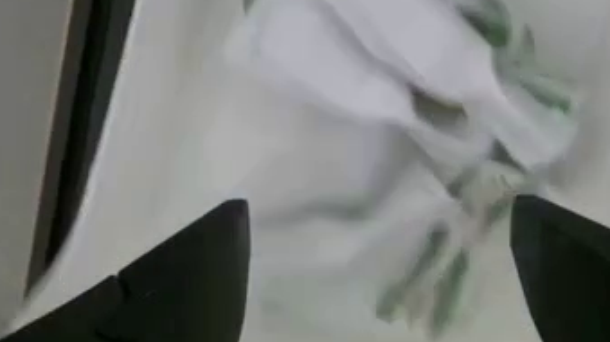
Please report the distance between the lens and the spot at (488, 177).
Estimated at 193 millimeters.
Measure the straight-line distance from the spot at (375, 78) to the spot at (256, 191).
Close to 66 millimeters.
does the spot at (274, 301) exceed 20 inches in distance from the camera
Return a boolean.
False
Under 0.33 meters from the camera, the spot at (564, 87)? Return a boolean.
True
